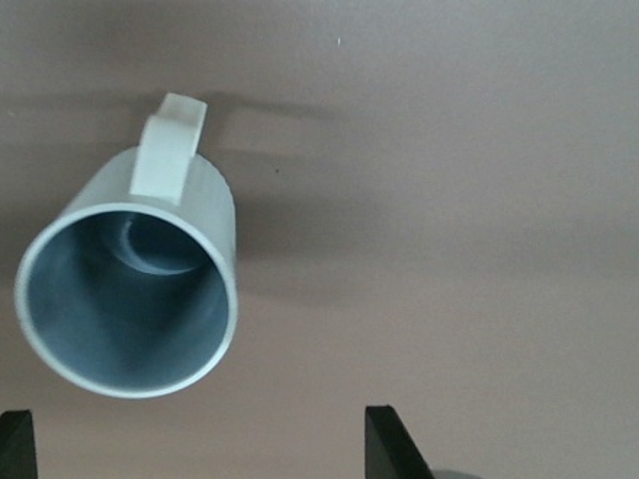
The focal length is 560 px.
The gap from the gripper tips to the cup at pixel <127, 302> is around 5 inches.
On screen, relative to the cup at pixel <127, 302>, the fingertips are lower.
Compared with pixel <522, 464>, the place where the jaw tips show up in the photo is higher.
